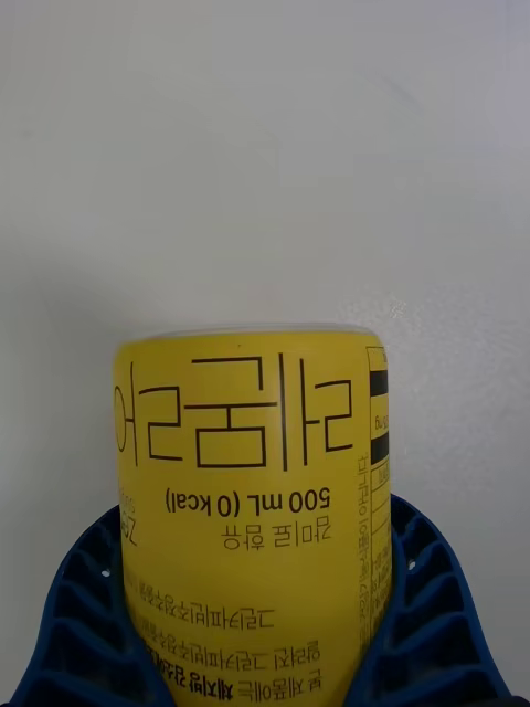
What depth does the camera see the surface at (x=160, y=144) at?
about 146 millimeters
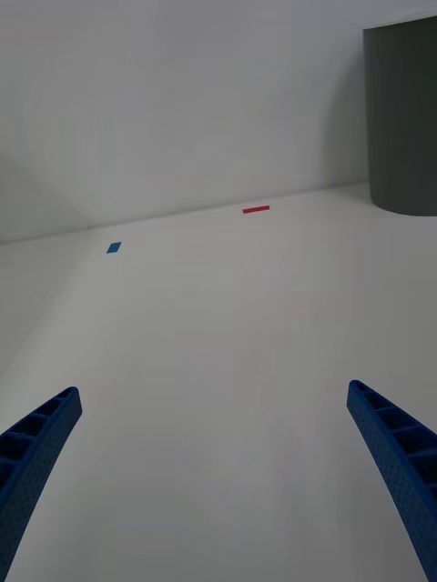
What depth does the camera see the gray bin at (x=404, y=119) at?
about 435 millimeters
